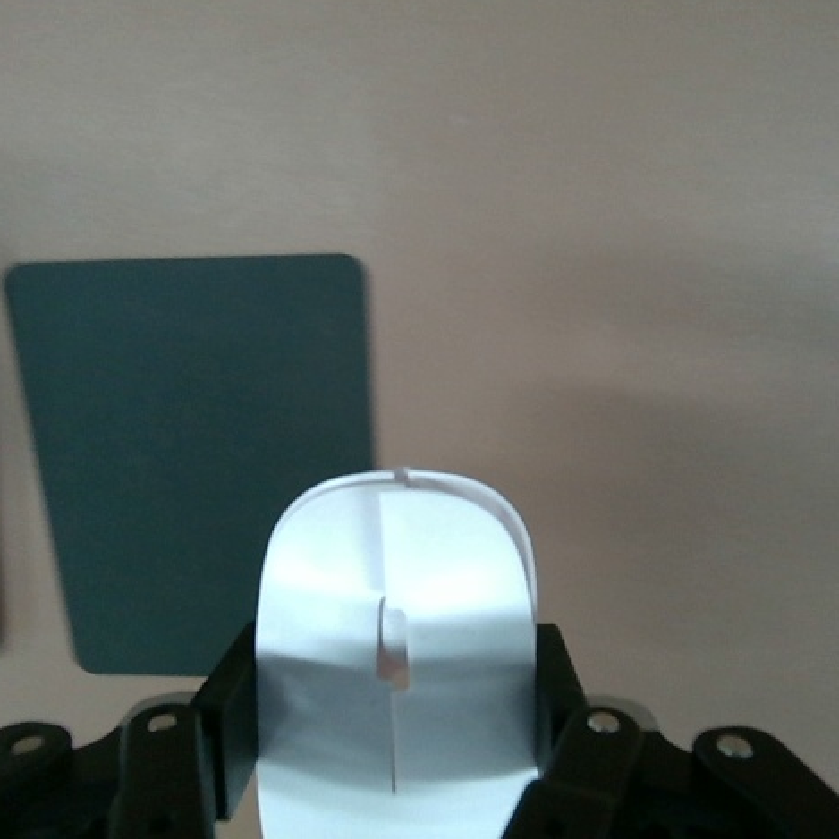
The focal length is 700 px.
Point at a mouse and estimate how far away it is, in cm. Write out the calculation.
Pixel: (396, 661)
Endpoints: (256, 653), (533, 653)
Apparent size = 533 - 256 = 277 px
Actual size ~ 5.3 cm
Distance from the camera = focal length * actual size / apparent size = 700 * 5.3 / 277 = 13.4 cm
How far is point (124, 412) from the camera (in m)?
0.310
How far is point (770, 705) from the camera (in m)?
0.335
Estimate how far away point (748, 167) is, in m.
0.272
